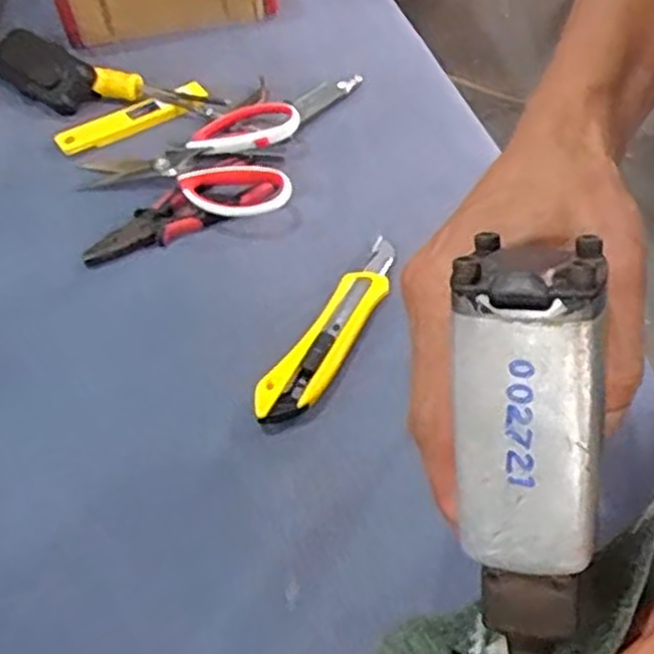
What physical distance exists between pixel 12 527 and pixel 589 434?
41.8 cm

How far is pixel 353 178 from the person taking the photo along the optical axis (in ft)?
2.232

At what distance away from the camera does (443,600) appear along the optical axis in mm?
478

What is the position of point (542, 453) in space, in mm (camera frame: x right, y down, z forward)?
(59, 34, 221)

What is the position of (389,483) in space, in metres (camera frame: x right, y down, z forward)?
(0.040, 0.095, 0.514)

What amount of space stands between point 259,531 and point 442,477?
258 millimetres

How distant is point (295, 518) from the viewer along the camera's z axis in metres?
0.505

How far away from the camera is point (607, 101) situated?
27.8cm

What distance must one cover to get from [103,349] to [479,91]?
4.759ft

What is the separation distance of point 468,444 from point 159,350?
40.8 centimetres

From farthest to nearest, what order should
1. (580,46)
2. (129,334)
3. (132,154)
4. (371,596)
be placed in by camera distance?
(132,154) → (129,334) → (371,596) → (580,46)

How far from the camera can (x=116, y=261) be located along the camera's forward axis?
63.7cm

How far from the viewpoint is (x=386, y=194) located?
0.668m

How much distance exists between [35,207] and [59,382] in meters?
0.171

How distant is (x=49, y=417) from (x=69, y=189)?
210mm

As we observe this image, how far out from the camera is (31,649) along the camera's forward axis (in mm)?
478

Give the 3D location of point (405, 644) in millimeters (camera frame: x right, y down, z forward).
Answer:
(28, 107, 290)

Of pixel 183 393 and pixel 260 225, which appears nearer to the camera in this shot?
pixel 183 393

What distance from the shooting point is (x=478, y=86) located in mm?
1863

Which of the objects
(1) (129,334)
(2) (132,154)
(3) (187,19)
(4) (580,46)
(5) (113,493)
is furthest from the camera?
(3) (187,19)

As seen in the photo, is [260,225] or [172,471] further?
[260,225]

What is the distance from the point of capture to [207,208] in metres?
0.651

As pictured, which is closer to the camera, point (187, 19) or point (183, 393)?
point (183, 393)
